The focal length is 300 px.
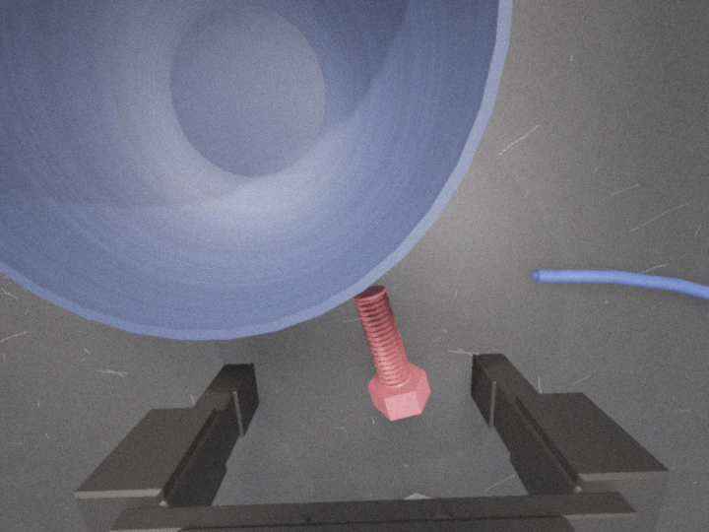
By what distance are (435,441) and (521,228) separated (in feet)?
0.412

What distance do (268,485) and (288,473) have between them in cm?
1.5

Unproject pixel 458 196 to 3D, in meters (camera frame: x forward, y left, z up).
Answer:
(0.140, -0.048, 0.032)

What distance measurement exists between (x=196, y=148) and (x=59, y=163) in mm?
46

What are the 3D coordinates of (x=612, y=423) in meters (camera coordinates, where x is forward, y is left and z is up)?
(0.093, -0.078, -0.048)

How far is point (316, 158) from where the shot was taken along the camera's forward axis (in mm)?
131

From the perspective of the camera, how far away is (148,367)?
0.538 ft

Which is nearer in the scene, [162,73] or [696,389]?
[162,73]

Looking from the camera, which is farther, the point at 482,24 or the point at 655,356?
the point at 655,356

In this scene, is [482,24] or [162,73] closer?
[482,24]

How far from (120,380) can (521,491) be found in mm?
238

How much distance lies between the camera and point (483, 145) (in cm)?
13.4

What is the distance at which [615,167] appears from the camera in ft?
0.445

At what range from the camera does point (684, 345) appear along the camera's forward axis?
156mm

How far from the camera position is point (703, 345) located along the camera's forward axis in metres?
0.156

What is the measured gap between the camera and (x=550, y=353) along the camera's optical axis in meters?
0.158

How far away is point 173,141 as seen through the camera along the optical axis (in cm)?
13.1
